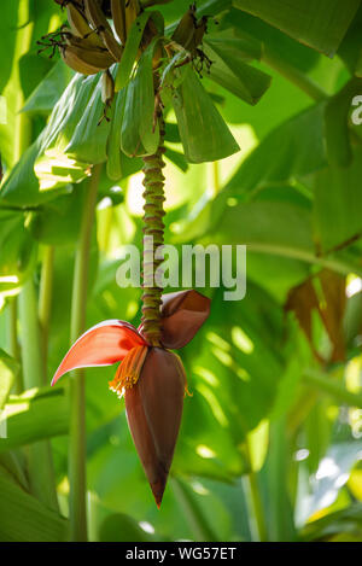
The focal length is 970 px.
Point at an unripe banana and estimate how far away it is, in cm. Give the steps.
Location: (86, 58)
Edges: (60, 52), (111, 64)
Span in the image = sqrt((111 - 60)^2 + (64 - 52)^2) = 52 px
Physical span: about 7.6 cm
Distance from the camera = focal length * physical span / span in the image = 970 * 7.6 / 52 = 141.8 cm
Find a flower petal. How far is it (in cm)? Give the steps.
Location: (156, 415)
Edges: (157, 505), (159, 348)
Span in the image = sqrt((159 - 157)^2 + (505 - 348)^2) = 157 px
Physical span: about 20.6 cm
Distance from the camera = focal length * physical span / span in the image = 970 * 20.6 / 157 = 127.3 cm
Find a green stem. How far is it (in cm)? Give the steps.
Location: (80, 375)
Edges: (73, 538), (98, 165)
Span in the image = sqrt((98 - 73)^2 + (538 - 165)^2) = 374 px
Physical span: about 76.3 cm
Distance from the camera = focal length * physical span / span in the image = 970 * 76.3 / 374 = 197.9 cm
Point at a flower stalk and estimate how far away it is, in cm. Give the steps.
Location: (152, 241)
Edges: (152, 345), (162, 121)
Span in the image = sqrt((162 - 152)^2 + (345 - 121)^2) = 224 px
Physical span: about 30.7 cm
Distance from the camera = focal length * physical span / span in the image = 970 * 30.7 / 224 = 132.9 cm
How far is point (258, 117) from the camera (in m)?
2.654
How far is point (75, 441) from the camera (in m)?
1.987
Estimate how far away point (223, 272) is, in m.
2.534
